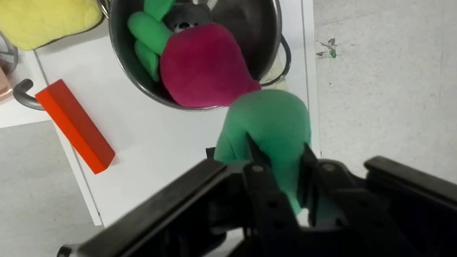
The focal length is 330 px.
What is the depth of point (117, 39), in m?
0.239
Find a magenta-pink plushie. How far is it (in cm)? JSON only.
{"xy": [206, 65], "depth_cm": 21.6}
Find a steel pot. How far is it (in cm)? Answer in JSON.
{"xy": [246, 1], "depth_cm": 25.0}
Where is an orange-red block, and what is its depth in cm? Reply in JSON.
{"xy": [76, 126], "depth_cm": 29.4}
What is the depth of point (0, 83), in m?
0.674
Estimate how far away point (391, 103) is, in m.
1.148
